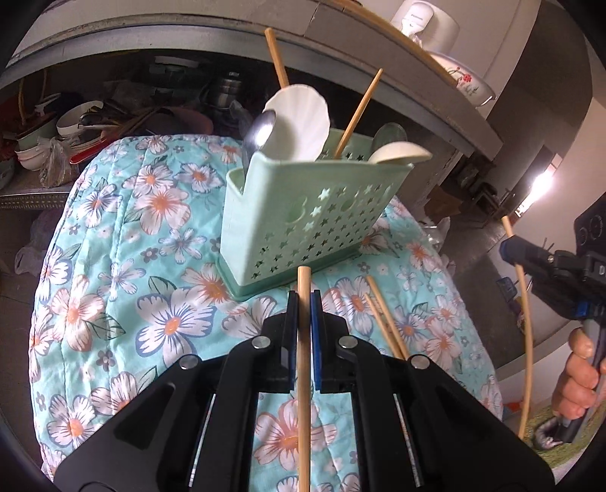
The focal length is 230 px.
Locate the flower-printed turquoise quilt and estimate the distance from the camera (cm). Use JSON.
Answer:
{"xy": [113, 243], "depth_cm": 17.8}

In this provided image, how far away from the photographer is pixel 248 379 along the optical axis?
61 millimetres

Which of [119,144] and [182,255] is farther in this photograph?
[119,144]

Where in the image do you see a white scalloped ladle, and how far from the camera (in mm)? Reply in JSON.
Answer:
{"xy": [299, 121], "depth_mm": 161}

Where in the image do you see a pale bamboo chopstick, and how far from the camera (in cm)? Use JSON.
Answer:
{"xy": [303, 377], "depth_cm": 10.7}

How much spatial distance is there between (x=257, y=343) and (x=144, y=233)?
0.199 m

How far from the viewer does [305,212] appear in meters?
0.171

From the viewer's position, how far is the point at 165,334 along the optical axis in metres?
0.156

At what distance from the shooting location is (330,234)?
9.08 inches

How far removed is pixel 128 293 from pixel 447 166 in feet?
2.409

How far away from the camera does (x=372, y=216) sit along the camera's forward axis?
26.8 centimetres

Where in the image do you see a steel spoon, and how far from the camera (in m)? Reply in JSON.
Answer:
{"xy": [257, 133], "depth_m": 0.167}

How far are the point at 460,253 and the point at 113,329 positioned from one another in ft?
7.535

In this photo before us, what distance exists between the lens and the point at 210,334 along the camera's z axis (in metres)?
0.175

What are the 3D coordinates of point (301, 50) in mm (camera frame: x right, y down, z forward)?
(-4, -275, 253)

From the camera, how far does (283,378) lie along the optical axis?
0.067 meters

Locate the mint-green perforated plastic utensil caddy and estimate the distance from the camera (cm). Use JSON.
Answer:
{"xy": [303, 219], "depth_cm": 17.7}

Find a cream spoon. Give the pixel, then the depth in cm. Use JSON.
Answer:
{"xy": [397, 151], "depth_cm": 16.6}

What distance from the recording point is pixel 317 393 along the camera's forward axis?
17.6 centimetres

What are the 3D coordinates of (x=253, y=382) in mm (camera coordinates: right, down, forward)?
(-16, 45, 63)

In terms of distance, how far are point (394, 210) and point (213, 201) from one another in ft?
1.079

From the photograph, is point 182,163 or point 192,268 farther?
point 182,163
